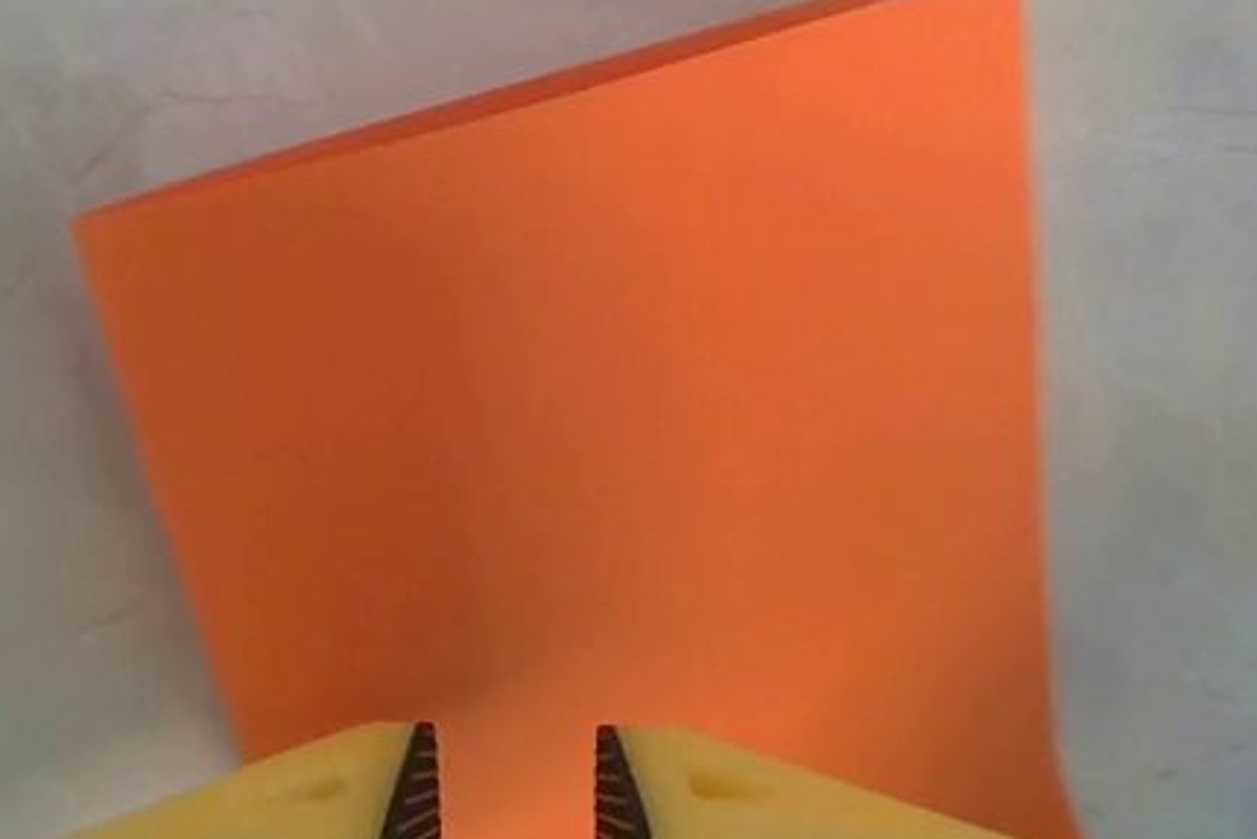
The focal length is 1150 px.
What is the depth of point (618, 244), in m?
0.09
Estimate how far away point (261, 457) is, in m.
0.08
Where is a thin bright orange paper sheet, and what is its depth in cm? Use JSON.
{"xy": [571, 401], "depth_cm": 9.1}
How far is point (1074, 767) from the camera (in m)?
0.16
